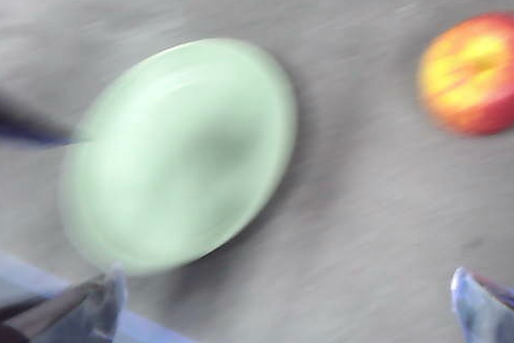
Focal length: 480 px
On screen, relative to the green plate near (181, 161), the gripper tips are lower.
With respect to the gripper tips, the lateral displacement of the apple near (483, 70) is 11.4 cm to the right.
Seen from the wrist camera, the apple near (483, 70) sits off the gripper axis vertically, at 3.4 cm up.
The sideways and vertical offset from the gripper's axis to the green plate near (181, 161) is 9.5 cm to the left and 5.5 cm down.
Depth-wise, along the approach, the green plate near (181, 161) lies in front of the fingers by 28.0 cm.
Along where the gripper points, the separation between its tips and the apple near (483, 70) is 17.7 cm.
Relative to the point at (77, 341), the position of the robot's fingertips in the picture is higher.
